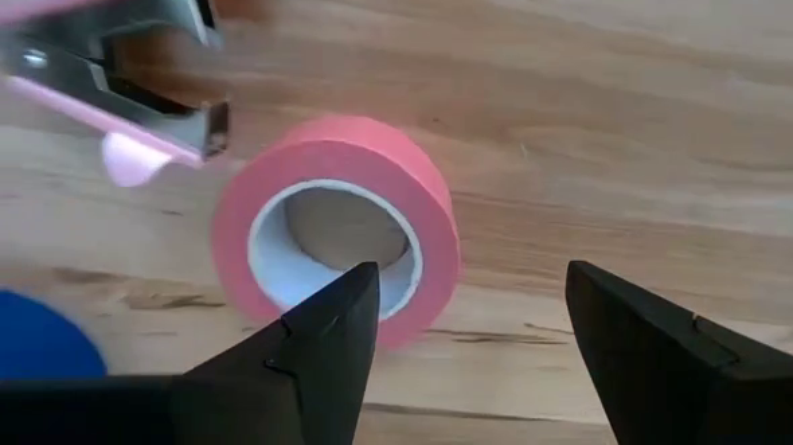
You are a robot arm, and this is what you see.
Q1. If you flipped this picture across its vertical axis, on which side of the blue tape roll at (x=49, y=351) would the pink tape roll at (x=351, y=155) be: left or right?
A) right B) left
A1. B) left

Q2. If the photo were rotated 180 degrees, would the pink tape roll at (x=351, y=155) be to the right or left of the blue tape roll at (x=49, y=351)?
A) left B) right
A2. A) left

